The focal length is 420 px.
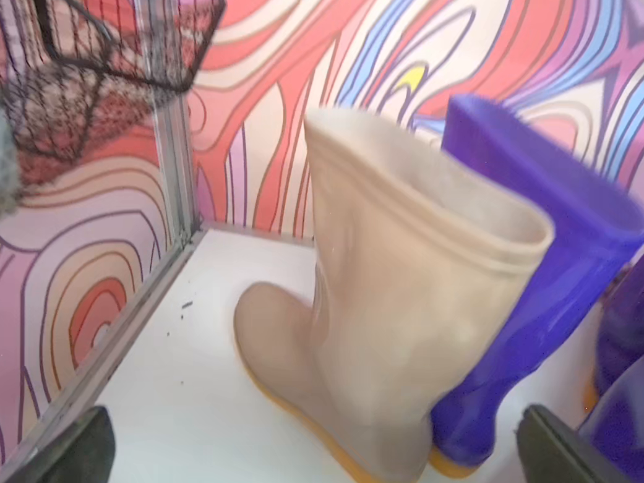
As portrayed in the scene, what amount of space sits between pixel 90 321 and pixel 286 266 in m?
0.239

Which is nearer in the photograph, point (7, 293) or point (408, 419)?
point (408, 419)

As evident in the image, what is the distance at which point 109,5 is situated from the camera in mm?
401

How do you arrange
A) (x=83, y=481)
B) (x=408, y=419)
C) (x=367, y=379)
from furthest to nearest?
(x=408, y=419) → (x=367, y=379) → (x=83, y=481)

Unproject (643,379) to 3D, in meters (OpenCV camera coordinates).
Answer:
(0.212, 0.084, 0.289)

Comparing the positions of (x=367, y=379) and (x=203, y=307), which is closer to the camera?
(x=367, y=379)

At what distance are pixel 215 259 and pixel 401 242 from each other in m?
0.390

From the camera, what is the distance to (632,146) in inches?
18.89

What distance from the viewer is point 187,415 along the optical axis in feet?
1.315

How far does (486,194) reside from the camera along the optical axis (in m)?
0.218

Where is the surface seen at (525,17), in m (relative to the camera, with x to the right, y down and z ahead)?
(0.216, -0.224, 0.424)

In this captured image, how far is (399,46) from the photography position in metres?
0.461

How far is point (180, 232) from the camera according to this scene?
625 millimetres

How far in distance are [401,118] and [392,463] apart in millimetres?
350

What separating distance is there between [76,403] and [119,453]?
8.6 centimetres

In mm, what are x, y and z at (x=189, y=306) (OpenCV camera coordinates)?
(-156, 69, 496)

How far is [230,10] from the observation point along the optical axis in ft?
1.528

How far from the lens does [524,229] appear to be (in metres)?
0.204

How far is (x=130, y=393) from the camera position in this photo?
0.412 metres

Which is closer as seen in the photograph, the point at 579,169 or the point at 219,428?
the point at 579,169

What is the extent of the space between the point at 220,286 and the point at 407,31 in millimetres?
361

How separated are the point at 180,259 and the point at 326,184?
363mm

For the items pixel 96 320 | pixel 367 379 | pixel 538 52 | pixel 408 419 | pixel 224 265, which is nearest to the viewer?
pixel 367 379
